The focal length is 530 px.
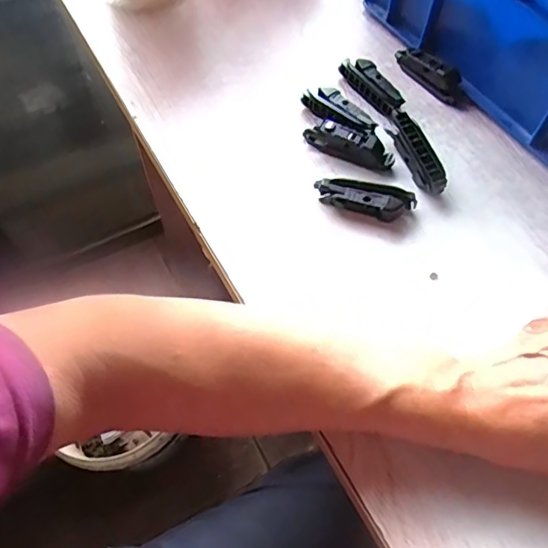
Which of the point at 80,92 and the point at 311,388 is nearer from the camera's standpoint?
the point at 311,388

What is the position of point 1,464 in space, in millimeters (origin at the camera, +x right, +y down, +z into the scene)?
(-119, 83, 231)

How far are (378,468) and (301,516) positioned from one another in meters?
0.239

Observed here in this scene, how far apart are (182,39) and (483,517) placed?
19.33 inches

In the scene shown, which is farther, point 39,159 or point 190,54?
point 39,159

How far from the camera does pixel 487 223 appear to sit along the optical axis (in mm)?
428

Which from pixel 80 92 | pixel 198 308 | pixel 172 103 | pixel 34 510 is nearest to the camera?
pixel 198 308

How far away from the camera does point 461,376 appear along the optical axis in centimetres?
32.5

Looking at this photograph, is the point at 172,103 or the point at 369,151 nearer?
the point at 369,151

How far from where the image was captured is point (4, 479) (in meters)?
0.234

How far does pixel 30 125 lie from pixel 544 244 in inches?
44.93

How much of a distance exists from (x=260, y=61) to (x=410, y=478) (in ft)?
1.273

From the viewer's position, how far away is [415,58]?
0.491 meters

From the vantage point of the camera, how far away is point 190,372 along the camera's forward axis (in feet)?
0.951

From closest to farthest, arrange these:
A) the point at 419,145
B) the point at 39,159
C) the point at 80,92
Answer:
the point at 419,145 < the point at 80,92 < the point at 39,159

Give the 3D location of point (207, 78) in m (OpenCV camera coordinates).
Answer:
(-0.063, -0.185, 0.503)

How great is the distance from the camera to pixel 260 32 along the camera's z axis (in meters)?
0.524

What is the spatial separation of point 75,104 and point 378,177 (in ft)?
3.157

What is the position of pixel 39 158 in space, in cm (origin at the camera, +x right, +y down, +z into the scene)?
(-59.7, -29.3, 134.7)

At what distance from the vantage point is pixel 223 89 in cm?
49.4

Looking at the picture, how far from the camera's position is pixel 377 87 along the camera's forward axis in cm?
47.7

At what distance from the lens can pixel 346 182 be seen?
1.414 ft

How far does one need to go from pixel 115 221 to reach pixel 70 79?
368 mm
